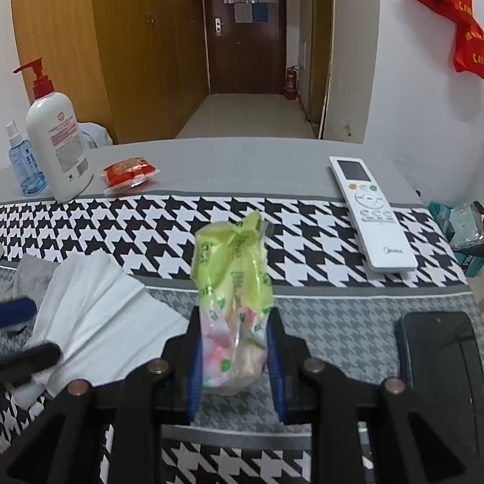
Does moving the white pump bottle at (56,143) to where the green soft packet at (232,298) is mean moving it farther from the camera or closer to the camera? Answer: Closer.
Answer right or left: where is the blue spray bottle at (23,165) relative to the white remote at (371,214) in the photo? Answer: Left.
In the photo, is the green soft packet at (232,298) right or left of the white pump bottle at (56,143)? Answer: Right.
If the gripper picked up the white remote at (371,214), would it bring it closer to the camera or farther from the camera to place it at the green soft packet at (232,298)? Answer: Closer.
Is the green soft packet at (232,298) narrow enough for a 0.02 m grip? Answer: No.
